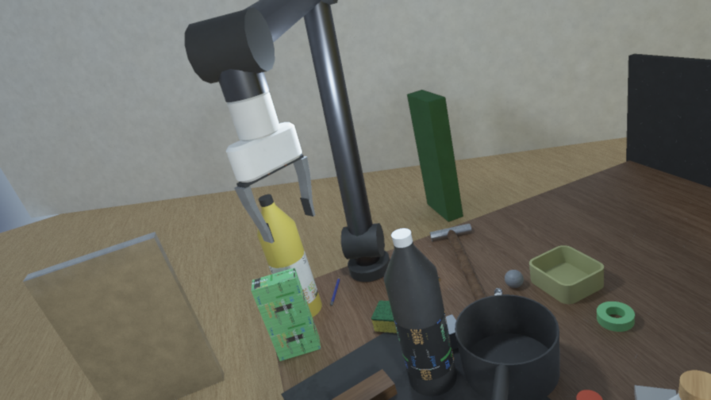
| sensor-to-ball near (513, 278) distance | 982 millimetres. |
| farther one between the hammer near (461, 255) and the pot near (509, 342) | The hammer. |
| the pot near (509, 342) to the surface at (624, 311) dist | 221 millimetres. |
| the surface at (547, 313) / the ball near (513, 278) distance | 193 millimetres. |
